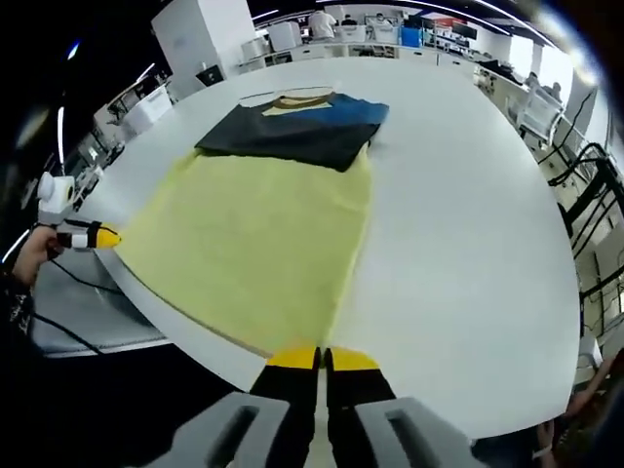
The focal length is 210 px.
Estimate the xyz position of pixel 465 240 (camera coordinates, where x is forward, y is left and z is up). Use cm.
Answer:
(15.1, -13.0, 1.0)

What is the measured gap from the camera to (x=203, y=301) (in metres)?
0.16

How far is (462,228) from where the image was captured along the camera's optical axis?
6.19 inches

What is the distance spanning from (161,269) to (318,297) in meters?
0.19

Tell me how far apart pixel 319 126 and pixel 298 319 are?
0.836 feet

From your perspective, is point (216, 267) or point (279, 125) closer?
point (216, 267)

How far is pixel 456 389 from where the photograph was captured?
0.10 meters

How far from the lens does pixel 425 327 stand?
126mm

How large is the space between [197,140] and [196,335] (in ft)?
1.37

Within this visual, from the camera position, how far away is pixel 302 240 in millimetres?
173

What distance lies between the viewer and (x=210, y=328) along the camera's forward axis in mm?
149

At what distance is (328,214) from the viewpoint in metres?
0.18

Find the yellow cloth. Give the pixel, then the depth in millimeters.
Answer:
(253, 244), 178 millimeters

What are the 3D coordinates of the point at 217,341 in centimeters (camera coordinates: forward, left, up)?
(14.3, 8.5, -7.5)

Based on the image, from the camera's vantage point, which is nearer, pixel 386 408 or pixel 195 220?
pixel 386 408

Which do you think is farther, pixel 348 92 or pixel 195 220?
pixel 348 92

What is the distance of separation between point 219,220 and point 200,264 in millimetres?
52

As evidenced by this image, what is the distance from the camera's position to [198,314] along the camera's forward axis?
0.16 m
